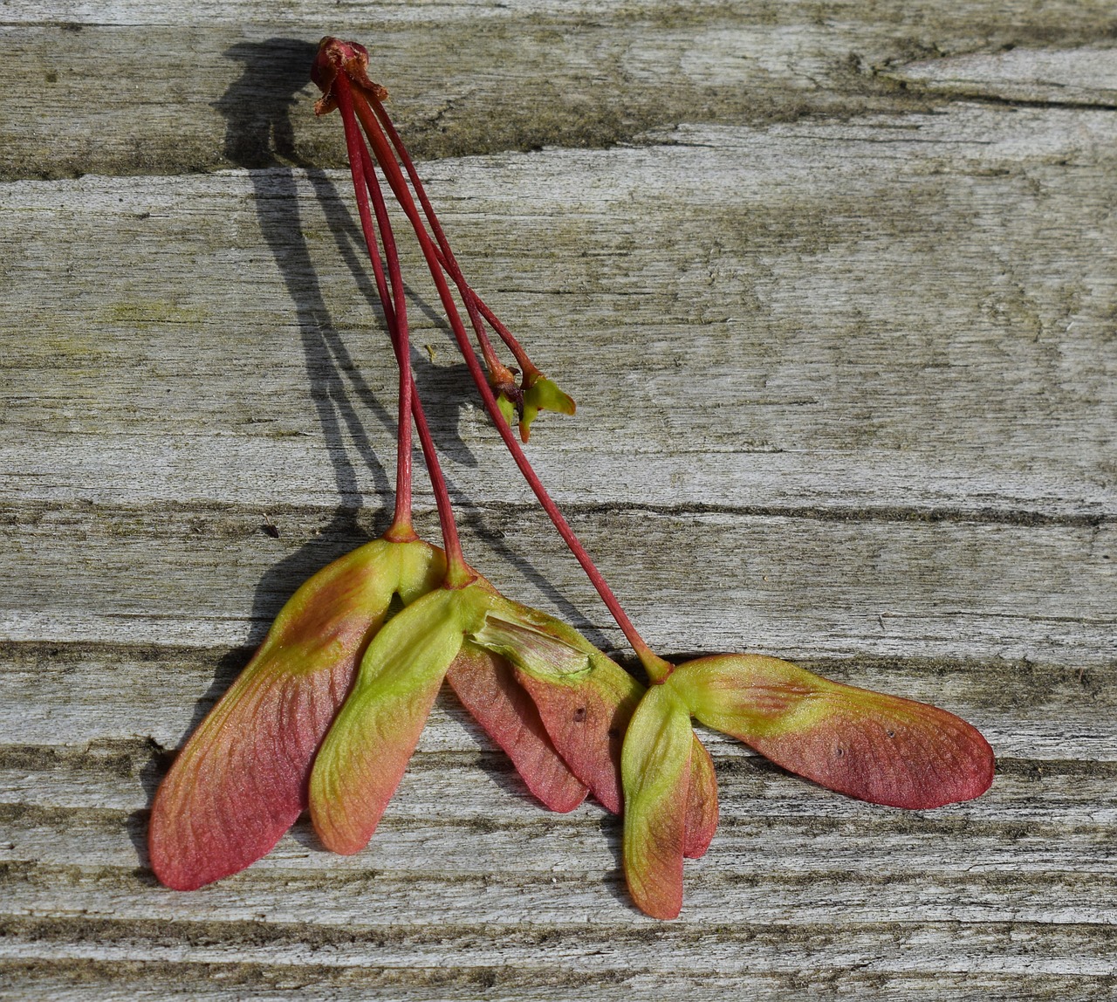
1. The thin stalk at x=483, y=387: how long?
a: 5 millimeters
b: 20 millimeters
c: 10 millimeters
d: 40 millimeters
d
